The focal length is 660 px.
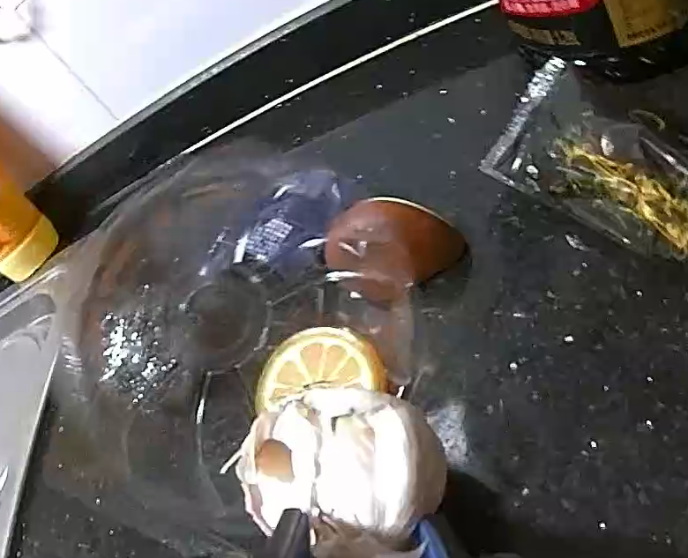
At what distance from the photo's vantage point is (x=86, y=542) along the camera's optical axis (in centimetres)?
25.7

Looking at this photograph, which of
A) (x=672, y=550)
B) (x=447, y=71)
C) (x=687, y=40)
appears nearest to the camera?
(x=672, y=550)

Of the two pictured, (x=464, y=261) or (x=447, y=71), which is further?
(x=447, y=71)

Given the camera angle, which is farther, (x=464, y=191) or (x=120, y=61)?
(x=120, y=61)

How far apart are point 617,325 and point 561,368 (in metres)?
0.023

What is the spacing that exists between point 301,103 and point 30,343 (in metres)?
0.254

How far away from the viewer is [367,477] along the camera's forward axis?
0.447ft

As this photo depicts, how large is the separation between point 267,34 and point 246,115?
58mm

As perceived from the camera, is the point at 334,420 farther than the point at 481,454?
No

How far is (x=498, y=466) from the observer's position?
18.2cm

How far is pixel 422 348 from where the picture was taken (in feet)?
0.741

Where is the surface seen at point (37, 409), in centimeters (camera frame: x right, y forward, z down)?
(-17.5, 33.8, 6.9)

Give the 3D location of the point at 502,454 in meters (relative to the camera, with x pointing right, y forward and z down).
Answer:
(0.047, 0.184, 0.051)

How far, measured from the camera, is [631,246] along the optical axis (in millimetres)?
195

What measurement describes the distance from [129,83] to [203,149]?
0.072 metres

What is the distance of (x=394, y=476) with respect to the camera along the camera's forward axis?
0.134 meters

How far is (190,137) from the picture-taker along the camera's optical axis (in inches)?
17.36

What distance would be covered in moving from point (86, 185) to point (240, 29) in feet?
0.563

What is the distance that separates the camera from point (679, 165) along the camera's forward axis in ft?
0.572

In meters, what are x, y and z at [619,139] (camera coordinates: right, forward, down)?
(0.088, 0.196, -0.047)

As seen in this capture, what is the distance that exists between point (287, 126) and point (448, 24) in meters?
0.116

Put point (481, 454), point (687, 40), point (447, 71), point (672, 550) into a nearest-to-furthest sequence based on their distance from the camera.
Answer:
point (672, 550)
point (481, 454)
point (687, 40)
point (447, 71)

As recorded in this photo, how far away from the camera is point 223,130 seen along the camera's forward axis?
1.429 feet
